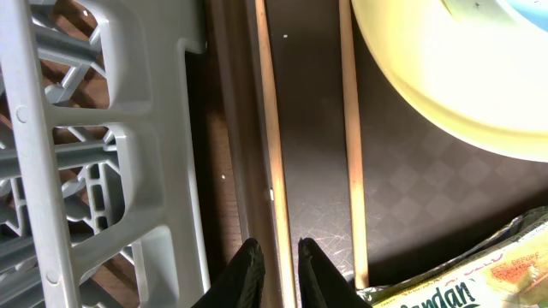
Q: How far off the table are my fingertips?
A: 6.1 cm.
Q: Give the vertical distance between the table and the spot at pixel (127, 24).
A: 5.3 cm.
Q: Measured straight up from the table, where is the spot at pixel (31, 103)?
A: 9.4 cm.
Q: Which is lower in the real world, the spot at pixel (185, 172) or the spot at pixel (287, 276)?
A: The spot at pixel (287, 276).
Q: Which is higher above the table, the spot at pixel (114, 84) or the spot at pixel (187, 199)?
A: The spot at pixel (114, 84).
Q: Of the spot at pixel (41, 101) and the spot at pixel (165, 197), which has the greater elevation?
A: The spot at pixel (41, 101).
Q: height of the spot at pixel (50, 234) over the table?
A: 9.4 cm.
